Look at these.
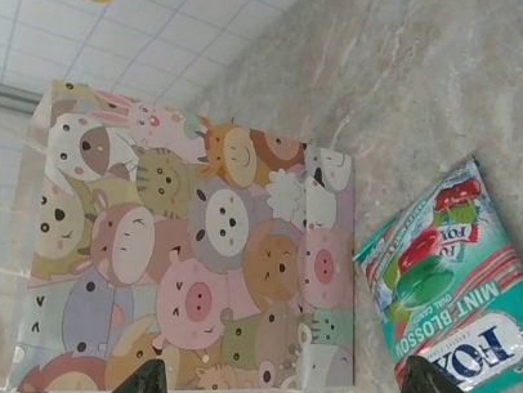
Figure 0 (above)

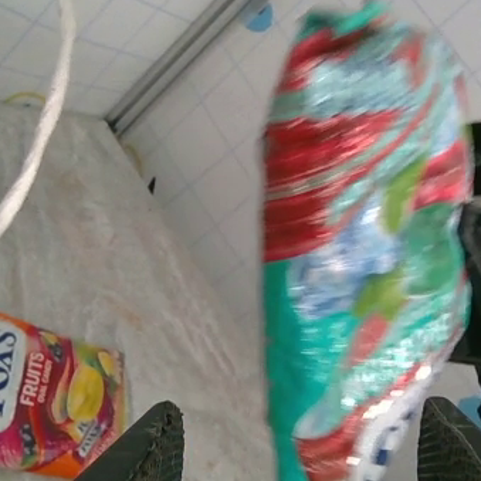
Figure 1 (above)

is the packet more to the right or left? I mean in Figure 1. left
